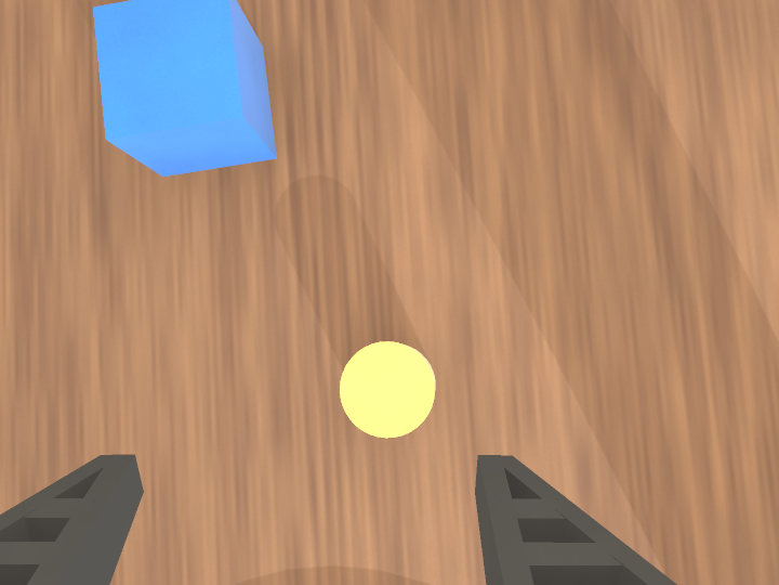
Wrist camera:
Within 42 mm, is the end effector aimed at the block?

no

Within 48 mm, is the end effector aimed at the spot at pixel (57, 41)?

no

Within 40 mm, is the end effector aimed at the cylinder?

no

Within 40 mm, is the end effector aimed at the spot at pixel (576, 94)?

no

